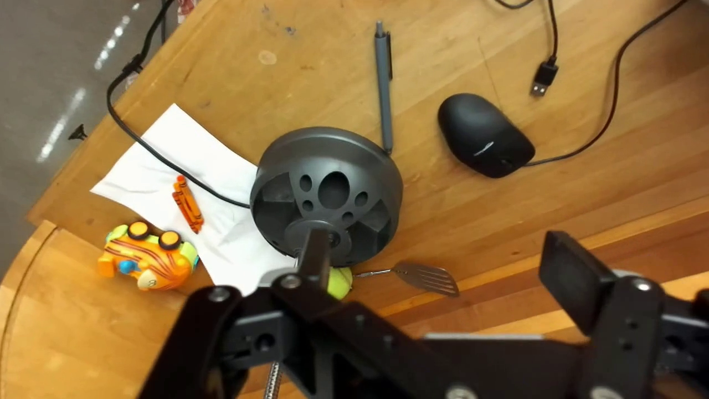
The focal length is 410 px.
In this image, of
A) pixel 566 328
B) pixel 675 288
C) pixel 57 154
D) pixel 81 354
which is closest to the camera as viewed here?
pixel 675 288

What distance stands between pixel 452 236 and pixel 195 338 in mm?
459

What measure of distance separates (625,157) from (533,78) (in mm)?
138

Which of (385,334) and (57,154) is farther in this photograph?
(57,154)

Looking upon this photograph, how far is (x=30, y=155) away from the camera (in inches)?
63.46

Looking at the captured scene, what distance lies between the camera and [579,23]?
0.325 metres

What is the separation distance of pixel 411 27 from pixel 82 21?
4.139 ft

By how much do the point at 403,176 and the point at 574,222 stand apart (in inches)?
8.31

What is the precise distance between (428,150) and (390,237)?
0.104 m

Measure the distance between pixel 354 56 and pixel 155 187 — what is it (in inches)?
12.74

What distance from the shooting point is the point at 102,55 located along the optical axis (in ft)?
4.128

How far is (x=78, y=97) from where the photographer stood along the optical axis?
1384mm

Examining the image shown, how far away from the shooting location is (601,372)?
0.244ft

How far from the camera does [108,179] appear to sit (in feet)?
1.673

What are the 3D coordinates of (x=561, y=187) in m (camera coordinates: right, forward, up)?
(0.225, 0.446, 0.015)

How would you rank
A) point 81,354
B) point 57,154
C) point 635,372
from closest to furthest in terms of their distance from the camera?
point 635,372
point 81,354
point 57,154

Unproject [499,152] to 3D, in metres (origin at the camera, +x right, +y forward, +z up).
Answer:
(0.138, 0.392, 0.048)

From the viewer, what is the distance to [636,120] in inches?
14.91

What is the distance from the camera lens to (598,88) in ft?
1.186

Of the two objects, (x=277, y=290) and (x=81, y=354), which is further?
(x=81, y=354)

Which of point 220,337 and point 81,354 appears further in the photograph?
point 81,354

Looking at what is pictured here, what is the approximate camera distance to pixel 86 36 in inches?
48.20

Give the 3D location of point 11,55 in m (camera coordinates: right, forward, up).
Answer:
(-1.105, 1.301, 0.466)
